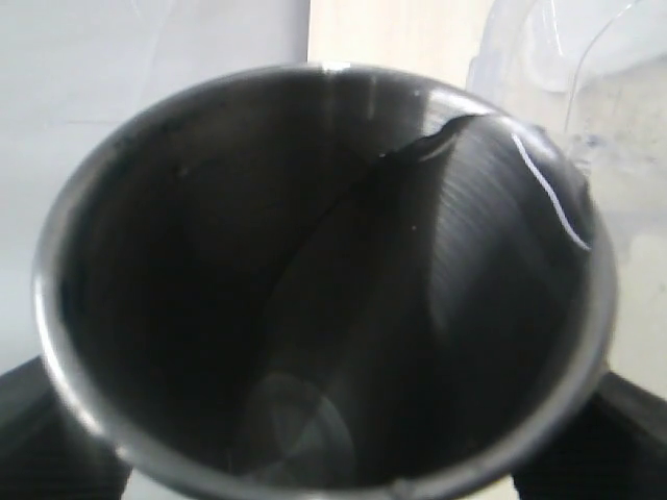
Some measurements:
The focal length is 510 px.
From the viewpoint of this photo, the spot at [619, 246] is 0.266 m away.
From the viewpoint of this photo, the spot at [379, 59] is 0.460 m away.
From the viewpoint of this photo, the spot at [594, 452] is 0.078 m away.
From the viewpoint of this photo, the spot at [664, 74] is 0.259 m away.
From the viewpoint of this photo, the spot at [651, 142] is 0.260 m away.
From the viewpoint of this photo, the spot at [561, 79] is 0.302 m away.
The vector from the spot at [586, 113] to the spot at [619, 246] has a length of 0.078 m.
